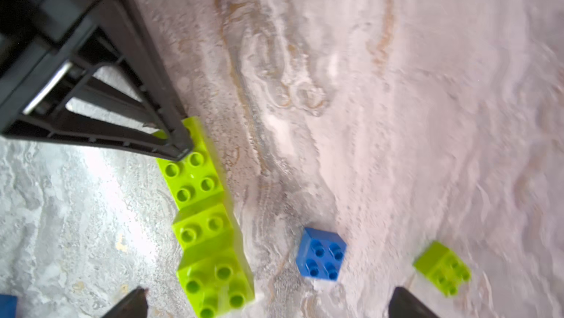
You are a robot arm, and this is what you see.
Prompt: Which side should the gripper move toward to increase its distance from the square lime brick at (216, 278)?
A. right
B. left
Response: A

Prompt: Does the square lime brick at (216, 278) lie closer to the camera than the green brick at (439, 263), or farther from it?
A. farther
B. closer
Response: B

Prompt: Getting the green brick at (439, 263) to the square lime brick at (216, 278) means moving it which way on screen, right or left?
A. right
B. left
Response: B

